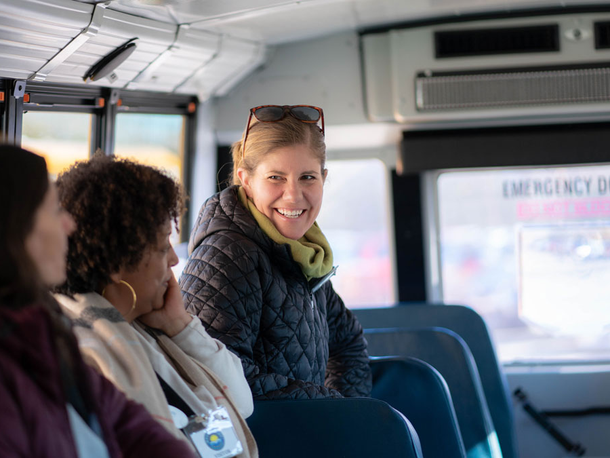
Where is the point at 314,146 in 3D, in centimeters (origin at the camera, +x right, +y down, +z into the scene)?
(3, -27, 242)

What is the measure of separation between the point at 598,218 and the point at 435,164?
3.44 feet

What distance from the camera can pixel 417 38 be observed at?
13.5ft

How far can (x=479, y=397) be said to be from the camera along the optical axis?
336 centimetres

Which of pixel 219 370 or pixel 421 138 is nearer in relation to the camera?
pixel 219 370

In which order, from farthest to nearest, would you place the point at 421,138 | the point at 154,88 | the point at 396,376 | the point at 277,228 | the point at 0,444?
the point at 421,138
the point at 154,88
the point at 396,376
the point at 277,228
the point at 0,444

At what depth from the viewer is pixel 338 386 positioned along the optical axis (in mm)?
2689

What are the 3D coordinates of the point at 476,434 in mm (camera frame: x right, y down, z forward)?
(752, 901, 3279)

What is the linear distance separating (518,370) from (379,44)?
208 centimetres

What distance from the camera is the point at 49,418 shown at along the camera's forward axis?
1.11 m

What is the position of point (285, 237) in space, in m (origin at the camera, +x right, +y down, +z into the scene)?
(-0.06, 0.03, 2.30)

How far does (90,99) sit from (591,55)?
2624 millimetres

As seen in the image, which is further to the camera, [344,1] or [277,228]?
[344,1]

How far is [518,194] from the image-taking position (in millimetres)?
4454

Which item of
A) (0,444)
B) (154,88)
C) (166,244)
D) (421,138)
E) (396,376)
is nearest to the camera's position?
(0,444)

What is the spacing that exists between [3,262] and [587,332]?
4.02 meters

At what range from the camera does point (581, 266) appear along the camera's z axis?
14.6 feet

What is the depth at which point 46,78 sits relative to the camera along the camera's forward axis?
2.77m

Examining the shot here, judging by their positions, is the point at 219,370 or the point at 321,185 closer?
the point at 219,370

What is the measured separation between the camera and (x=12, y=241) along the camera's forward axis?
1.10 meters

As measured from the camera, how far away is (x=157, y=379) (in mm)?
1549

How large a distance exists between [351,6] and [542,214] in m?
1.78

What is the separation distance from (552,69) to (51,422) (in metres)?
3.55
